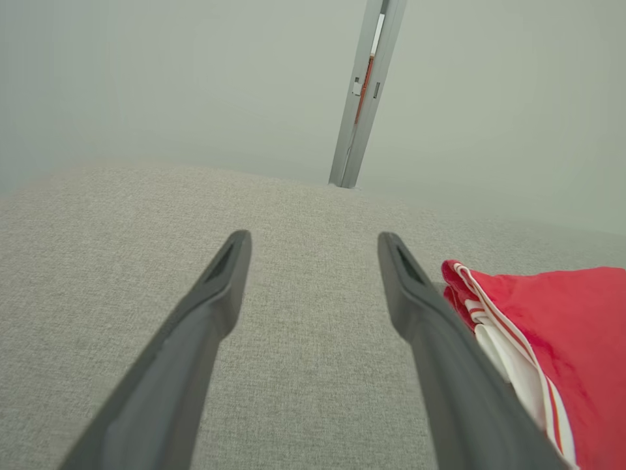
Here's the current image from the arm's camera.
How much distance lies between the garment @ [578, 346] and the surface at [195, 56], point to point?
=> 758 mm
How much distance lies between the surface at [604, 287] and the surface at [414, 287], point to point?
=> 324 mm
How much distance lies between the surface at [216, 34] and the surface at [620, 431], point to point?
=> 791 mm
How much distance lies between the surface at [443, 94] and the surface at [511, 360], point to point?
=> 678 mm
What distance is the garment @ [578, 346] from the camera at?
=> 233 mm
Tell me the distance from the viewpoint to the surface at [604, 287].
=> 292 mm
